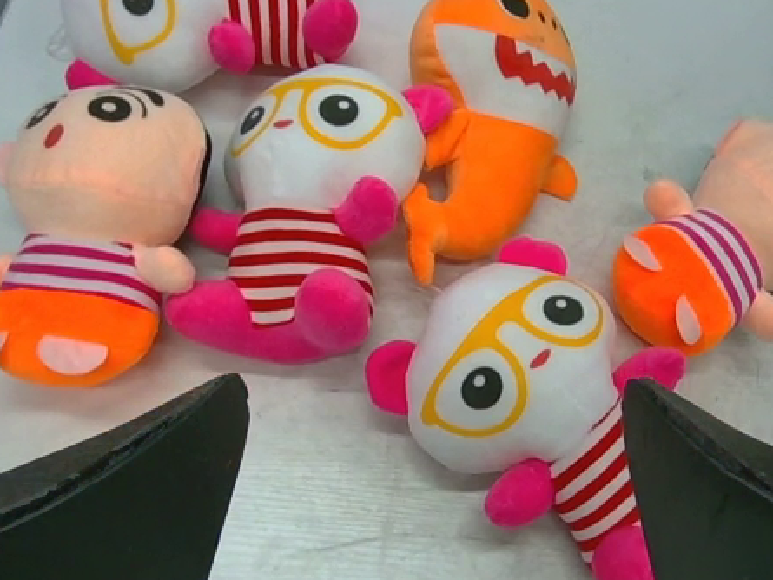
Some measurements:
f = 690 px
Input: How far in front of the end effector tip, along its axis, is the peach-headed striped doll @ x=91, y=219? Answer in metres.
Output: around 0.172 m
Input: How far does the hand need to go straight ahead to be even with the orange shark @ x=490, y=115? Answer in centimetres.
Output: around 28.3 cm
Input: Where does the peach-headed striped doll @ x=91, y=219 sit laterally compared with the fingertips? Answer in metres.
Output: left by 0.186 m
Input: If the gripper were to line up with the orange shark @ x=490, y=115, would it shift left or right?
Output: right
